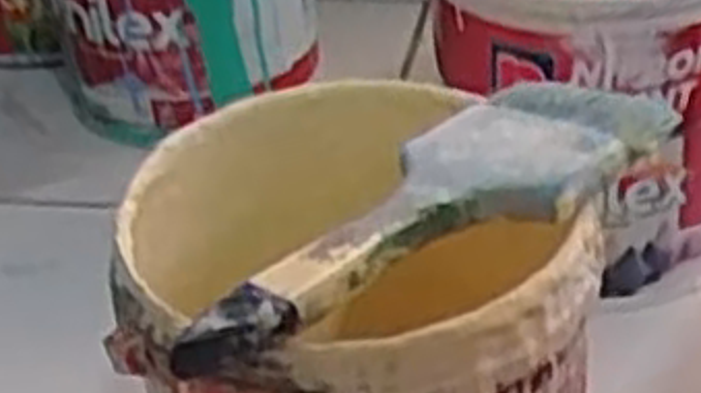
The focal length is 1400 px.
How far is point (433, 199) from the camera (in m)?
0.458
